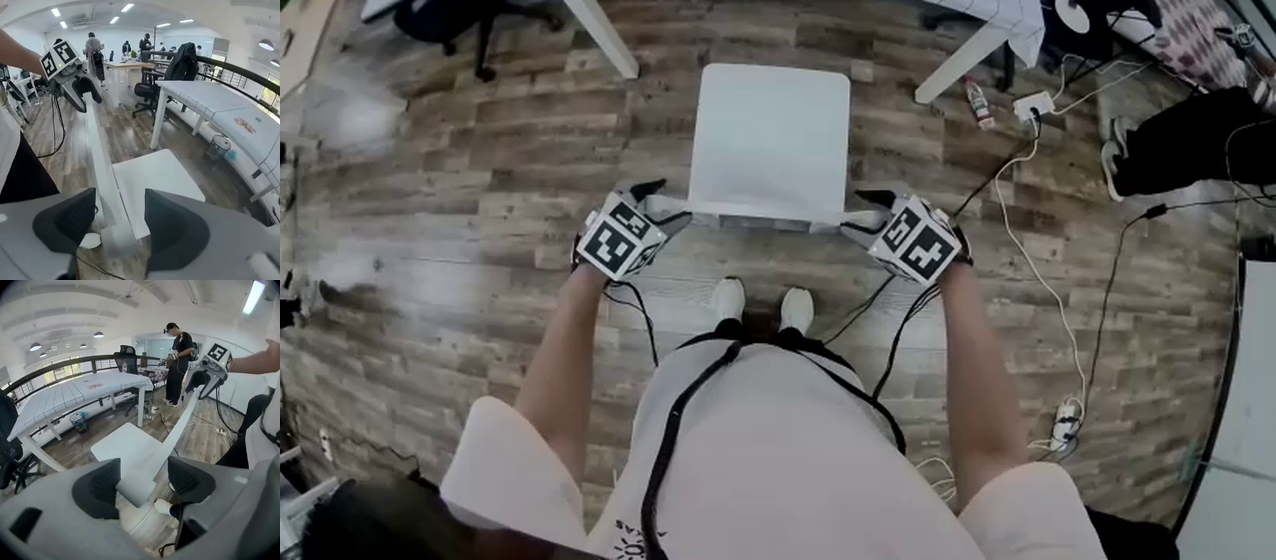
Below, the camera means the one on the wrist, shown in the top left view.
The point at (85, 84) is how far from the camera (centimeters)? Roughly is fine.
28 centimeters
Tell me how far into the scene the point at (78, 68) sits, measured from the camera. Report lengths in centimeters. Roughly is fine.
23 centimeters
Report the depth value at the point at (170, 198). Report lengths in centimeters. Roughly is fine.
7 centimeters
So how far away from us is the point at (27, 140) in this picture (centimeters)? Roughly is fine.
117 centimeters
If I'm looking through this camera, how far away is the point at (55, 123) (centimeters)? Roughly is fine.
153 centimeters
Which sits further from the lens, the point at (25, 115) or the point at (191, 169)?
The point at (25, 115)
